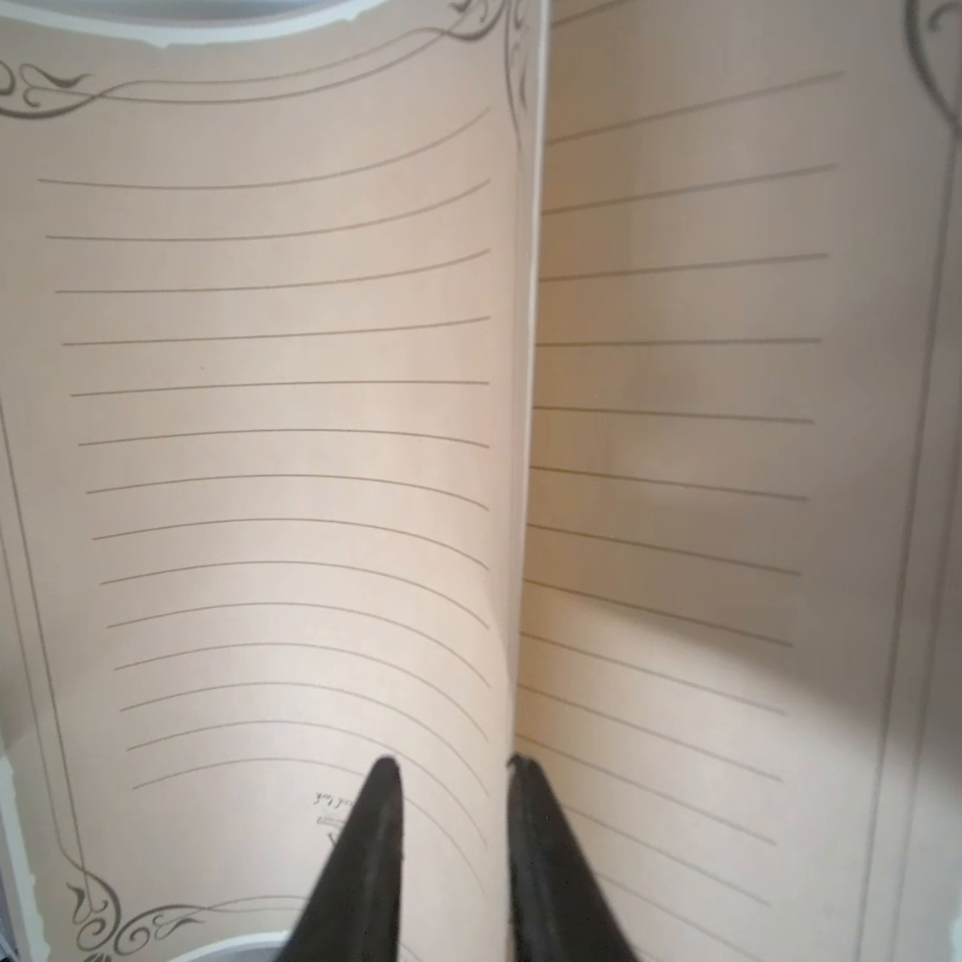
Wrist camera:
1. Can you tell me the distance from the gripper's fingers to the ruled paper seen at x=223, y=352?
about 0.103 metres
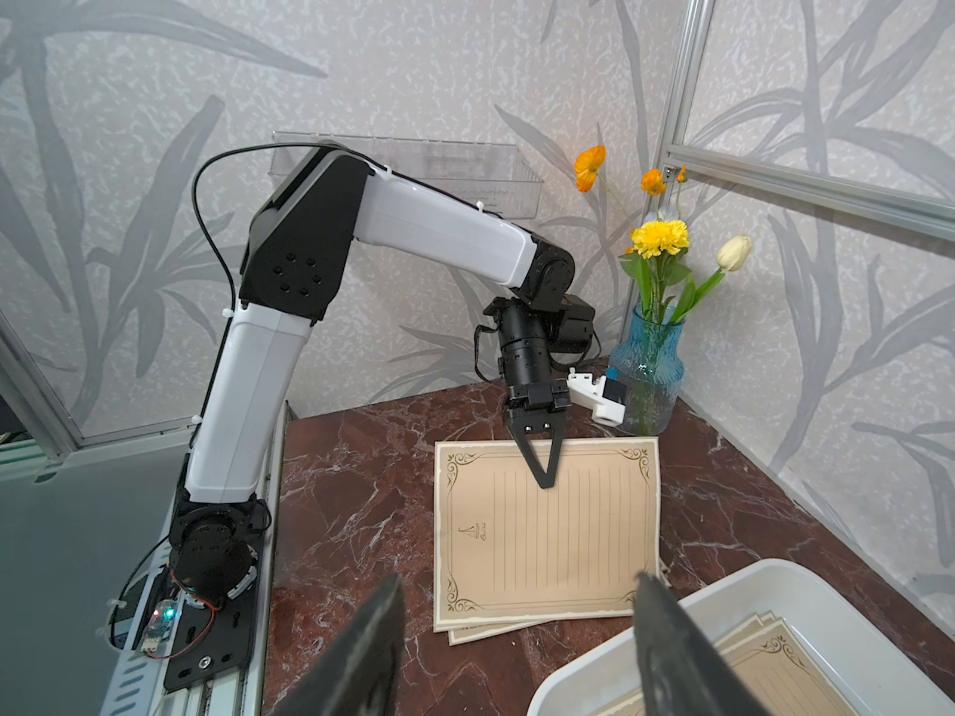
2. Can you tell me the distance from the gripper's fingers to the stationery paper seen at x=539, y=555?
about 0.388 metres
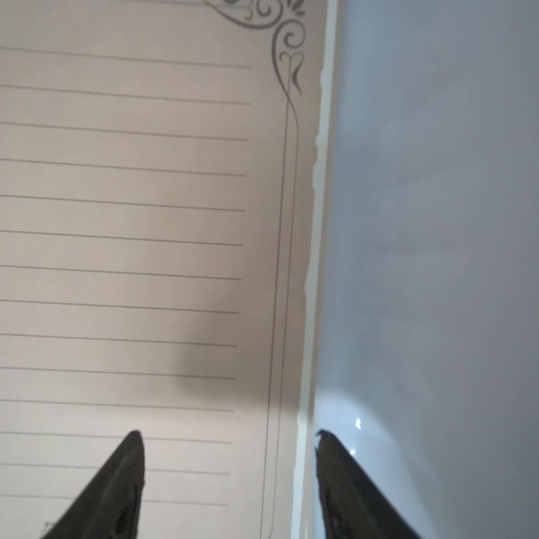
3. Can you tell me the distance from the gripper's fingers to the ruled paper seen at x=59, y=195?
about 0.099 metres
